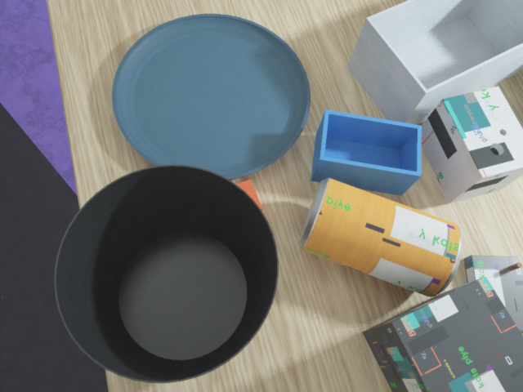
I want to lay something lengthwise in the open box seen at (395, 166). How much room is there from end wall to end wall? 8 centimeters
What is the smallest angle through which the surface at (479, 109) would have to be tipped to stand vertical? 90°
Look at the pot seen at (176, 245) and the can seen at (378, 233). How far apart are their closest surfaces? 4 centimeters
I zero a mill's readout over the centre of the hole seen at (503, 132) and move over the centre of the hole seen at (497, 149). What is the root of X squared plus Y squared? 2 centimeters
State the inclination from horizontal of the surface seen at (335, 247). 59°
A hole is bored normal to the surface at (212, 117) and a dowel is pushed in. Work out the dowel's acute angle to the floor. 90°
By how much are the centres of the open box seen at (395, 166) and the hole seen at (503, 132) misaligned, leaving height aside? 11 centimeters
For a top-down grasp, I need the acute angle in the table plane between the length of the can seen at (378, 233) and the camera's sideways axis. 20°
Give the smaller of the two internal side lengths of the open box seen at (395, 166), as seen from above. 4 centimeters
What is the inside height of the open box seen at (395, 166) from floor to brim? 4 centimeters
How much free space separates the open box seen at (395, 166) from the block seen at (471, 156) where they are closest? 2 centimeters
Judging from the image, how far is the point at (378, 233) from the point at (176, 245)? 17 centimeters
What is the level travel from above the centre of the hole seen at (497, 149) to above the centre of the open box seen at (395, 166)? 11 centimeters
